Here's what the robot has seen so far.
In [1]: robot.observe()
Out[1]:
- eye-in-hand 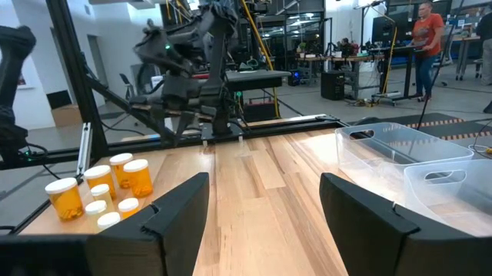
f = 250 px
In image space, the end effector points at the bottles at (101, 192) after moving down.
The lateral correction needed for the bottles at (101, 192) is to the left.
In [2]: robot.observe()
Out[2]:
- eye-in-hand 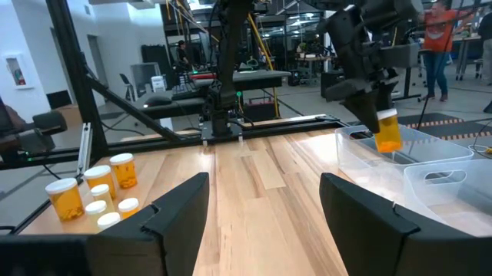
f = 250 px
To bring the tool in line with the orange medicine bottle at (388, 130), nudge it right.
